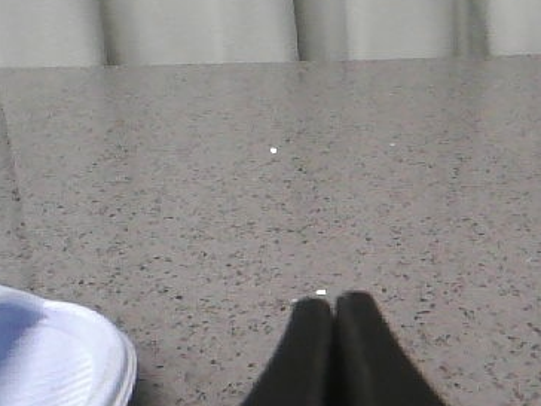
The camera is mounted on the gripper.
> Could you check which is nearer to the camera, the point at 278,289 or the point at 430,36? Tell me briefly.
Looks like the point at 278,289.
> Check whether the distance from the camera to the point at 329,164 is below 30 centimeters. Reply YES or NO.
NO.
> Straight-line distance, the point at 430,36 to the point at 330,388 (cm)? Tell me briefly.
The distance is about 56.9 centimeters.
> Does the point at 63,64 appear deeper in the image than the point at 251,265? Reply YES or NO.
YES.
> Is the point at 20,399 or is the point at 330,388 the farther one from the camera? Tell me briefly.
The point at 20,399 is more distant.
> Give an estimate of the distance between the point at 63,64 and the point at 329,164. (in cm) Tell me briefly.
Around 32.4 centimeters, point to point.
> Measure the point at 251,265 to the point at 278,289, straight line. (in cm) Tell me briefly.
Estimated: 2.3 centimeters.
